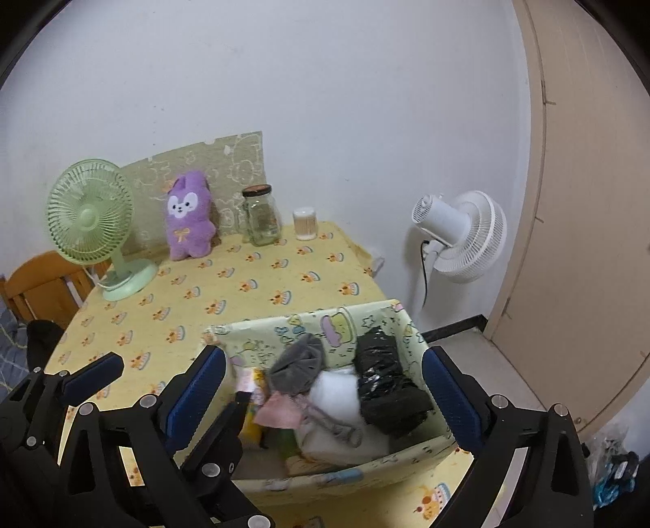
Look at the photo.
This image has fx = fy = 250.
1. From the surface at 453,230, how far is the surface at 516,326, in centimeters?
78 centimeters
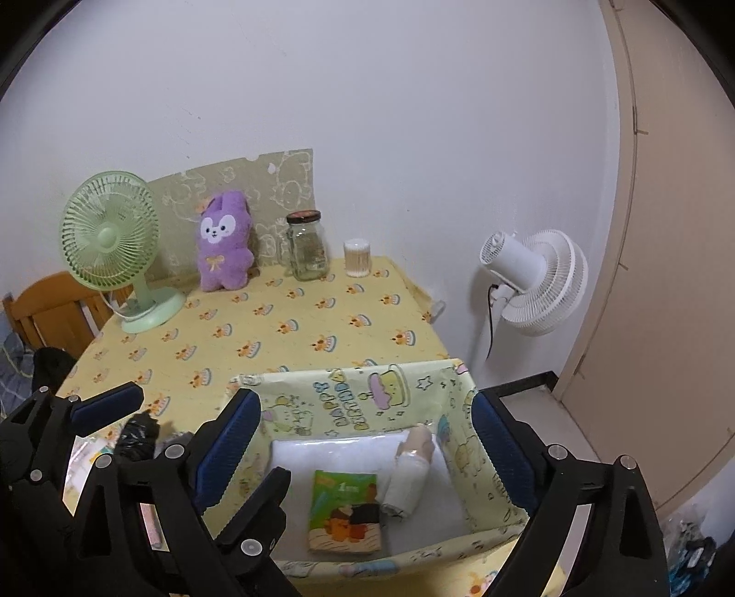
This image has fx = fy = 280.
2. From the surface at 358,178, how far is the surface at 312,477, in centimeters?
60 centimeters
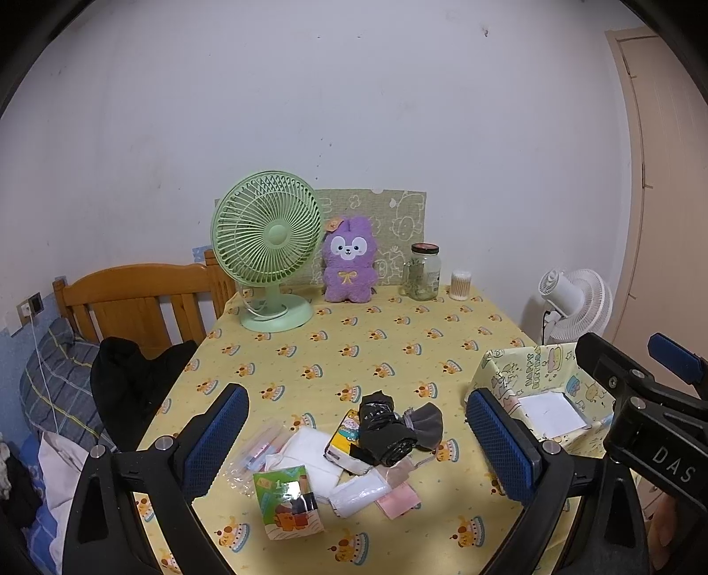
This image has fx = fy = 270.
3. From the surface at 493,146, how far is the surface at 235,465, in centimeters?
96 centimeters
